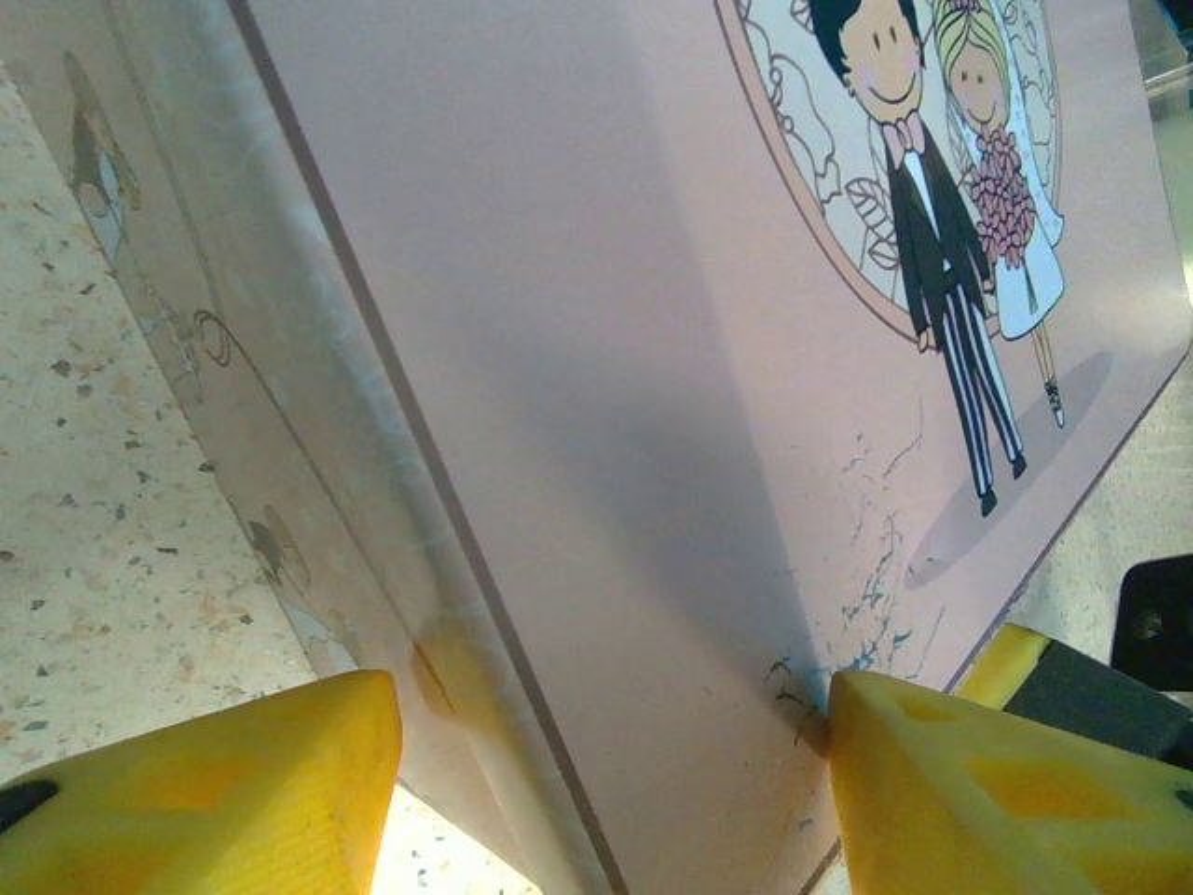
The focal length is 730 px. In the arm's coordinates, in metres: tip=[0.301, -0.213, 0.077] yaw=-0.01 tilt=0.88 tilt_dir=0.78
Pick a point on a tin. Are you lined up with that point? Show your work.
Tin: pixel (616, 375)
Where the gripper would land if lowered vertically: (606, 713)
Error right in the picture ~ -0.013 m
Error up in the picture ~ 0.040 m
Picture right, in the arm's axes = (cos(yaw), sin(yaw)) = (cos(-0.01), sin(-0.01)) = (1.000, -0.010)
Picture up, in the arm's axes = (-sin(yaw), cos(yaw)) = (0.010, 1.000)
Move = error right * picture right + error up * picture up = -0.013 * (1.000, -0.010) + 0.040 * (0.010, 1.000) = (-0.013, 0.040) m
New position = tip + move = (0.301, -0.213) + (-0.013, 0.040) = (0.288, -0.173) m
Length of the move = sqrt((-0.013)**2 + 0.040**2) = 0.042 m
Lined up (within 0.02 m)? 0.042 >= 0.02, so no
